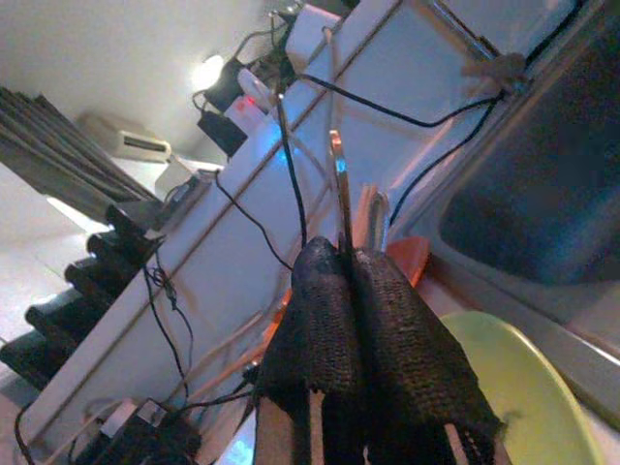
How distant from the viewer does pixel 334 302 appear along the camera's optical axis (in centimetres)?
7.1

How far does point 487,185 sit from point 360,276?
42.3 centimetres

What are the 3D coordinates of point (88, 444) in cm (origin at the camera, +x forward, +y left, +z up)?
(50.9, 29.4, -27.6)

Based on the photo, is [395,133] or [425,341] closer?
[425,341]

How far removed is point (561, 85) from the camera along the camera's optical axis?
1.421 ft

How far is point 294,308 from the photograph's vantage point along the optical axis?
73 millimetres

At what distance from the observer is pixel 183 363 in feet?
1.922

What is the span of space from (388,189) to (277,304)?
227 mm

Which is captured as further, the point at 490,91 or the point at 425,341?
the point at 490,91

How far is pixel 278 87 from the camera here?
1.711 ft

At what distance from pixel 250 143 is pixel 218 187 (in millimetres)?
74

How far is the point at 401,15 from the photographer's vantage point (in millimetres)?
496

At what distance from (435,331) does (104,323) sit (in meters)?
0.622

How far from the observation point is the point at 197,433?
562 millimetres

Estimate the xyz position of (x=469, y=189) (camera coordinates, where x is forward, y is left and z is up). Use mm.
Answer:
(453, -179, 49)

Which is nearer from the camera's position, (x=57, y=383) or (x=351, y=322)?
(x=351, y=322)

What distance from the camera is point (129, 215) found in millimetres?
603

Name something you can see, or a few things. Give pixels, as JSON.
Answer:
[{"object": "thin metal utensil", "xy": [339, 189]}]
